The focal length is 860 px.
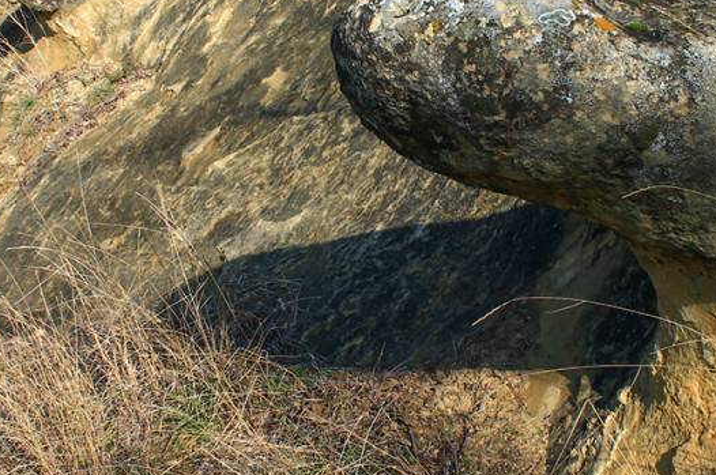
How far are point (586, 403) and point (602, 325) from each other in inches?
11.1

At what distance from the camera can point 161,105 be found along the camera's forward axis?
5731 millimetres

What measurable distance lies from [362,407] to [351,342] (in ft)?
1.52

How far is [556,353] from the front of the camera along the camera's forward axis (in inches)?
118

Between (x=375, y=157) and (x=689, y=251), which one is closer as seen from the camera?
(x=689, y=251)

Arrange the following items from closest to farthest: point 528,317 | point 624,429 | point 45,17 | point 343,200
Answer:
point 624,429, point 528,317, point 343,200, point 45,17

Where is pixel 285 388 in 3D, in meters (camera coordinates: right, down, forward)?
(-0.28, 0.58, 3.37)

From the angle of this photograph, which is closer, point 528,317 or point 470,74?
point 470,74

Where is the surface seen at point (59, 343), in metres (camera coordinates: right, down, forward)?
(-1.17, 0.41, 3.50)

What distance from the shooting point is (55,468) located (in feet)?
10.4

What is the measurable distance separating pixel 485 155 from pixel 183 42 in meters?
4.60

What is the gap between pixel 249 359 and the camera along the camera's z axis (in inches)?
140

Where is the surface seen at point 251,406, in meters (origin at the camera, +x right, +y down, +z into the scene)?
(-0.40, 0.63, 3.32)

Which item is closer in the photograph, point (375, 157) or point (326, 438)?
point (326, 438)

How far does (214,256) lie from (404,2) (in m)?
2.63

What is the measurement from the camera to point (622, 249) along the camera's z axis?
2.96 m

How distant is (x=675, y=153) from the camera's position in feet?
6.07

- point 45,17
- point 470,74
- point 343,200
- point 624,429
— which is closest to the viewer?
point 470,74

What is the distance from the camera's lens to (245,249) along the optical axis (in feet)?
13.9

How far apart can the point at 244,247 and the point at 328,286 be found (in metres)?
0.63

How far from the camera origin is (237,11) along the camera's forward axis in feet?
19.2

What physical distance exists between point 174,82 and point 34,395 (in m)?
2.96

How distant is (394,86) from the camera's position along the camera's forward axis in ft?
6.28
